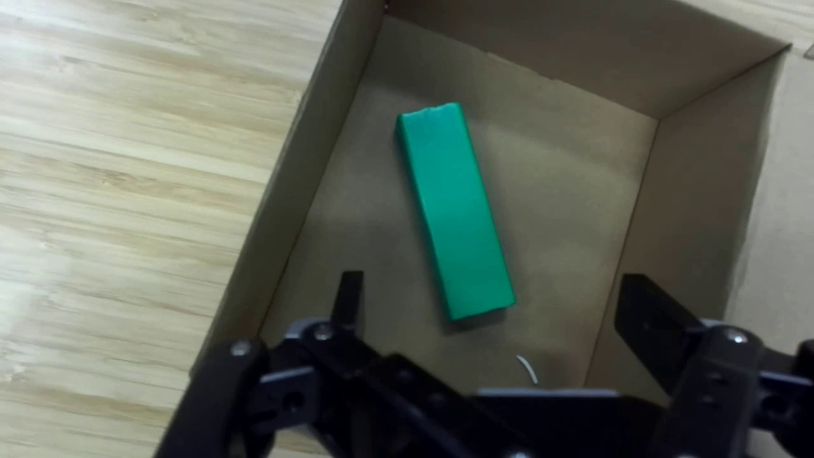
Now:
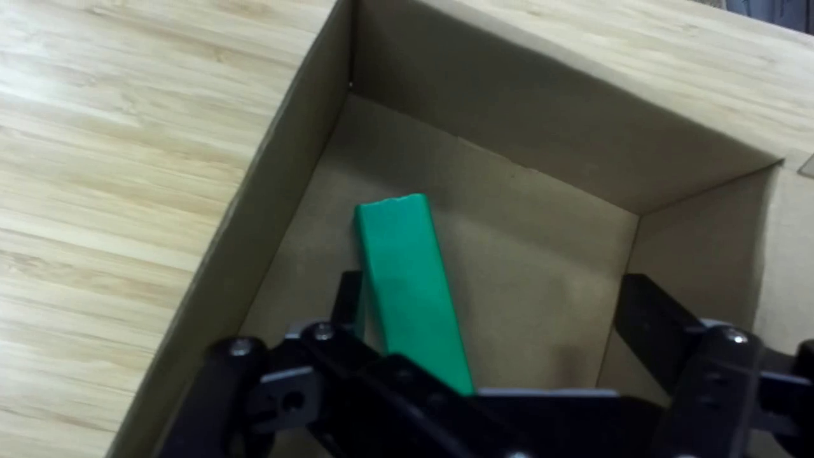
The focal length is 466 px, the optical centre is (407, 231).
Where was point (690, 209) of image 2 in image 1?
[705, 106]
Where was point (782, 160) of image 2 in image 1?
[789, 45]
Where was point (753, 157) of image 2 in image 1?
[762, 45]
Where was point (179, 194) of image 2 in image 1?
[240, 115]
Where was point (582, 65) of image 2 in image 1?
out of view
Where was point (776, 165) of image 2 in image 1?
[783, 52]
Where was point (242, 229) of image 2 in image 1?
[310, 127]
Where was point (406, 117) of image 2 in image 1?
[438, 36]
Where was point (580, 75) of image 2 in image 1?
out of view
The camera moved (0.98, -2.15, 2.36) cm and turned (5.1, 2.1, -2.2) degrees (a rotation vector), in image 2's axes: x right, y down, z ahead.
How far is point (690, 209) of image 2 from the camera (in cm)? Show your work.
Same point in image 1: (705, 106)
Lens distortion: small
Corrected for the turn = (705, 106) rotated by (-5.1, -2.1, 2.2) degrees = (680, 162)
Disparity in y = 162 - 209 = -47 px
Pixels from centre = 162 - 231 = -69 px
Depth = (focal length · move down - pixels from centre · move ahead) / disparity = (466 · (-2.15) - (-69) · 2.36) / (-47) = (-1001.9 - (-162.84)) / (-47) = -839.06 / (-47) = 17.9 cm
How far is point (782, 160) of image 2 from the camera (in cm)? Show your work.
Same point in image 1: (789, 45)
Lens distortion: small
Corrected for the turn = (789, 45) rotated by (-5.1, -2.1, 2.2) degrees = (757, 109)
Disparity in y = 109 - 160 = -51 px
Pixels from centre = 109 - 231 = -122 px
Depth = (focal length · move down - pixels from centre · move ahead) / disparity = (466 · (-2.15) - (-122) · 2.36) / (-51) = (-1001.9 - (-287.92)) / (-51) = -713.98 / (-51) = 14.0 cm
